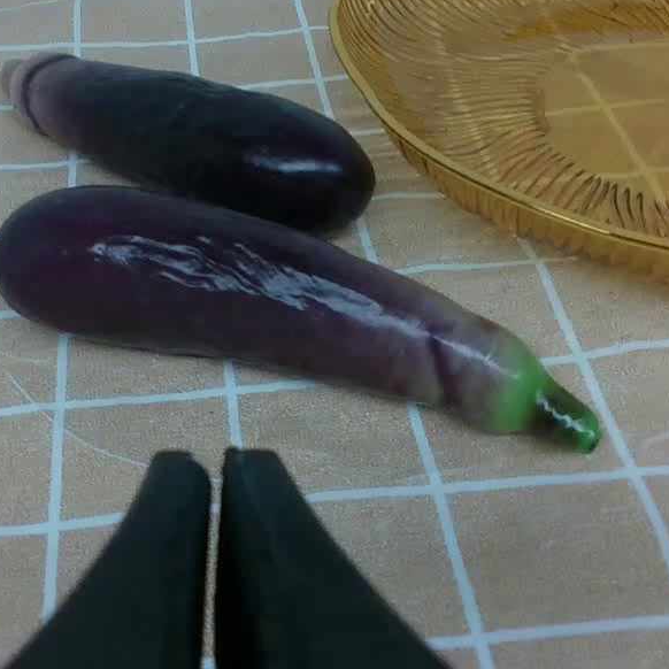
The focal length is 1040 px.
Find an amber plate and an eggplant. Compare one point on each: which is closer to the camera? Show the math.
Amber plate: at (628, 38), depth ≈ 41.2 cm
Eggplant: at (137, 268), depth ≈ 27.8 cm
Depths: 27.8 < 41.2
Closer: eggplant
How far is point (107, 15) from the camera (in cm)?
45.6
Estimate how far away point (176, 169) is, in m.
0.326
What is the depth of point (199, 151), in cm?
31.9
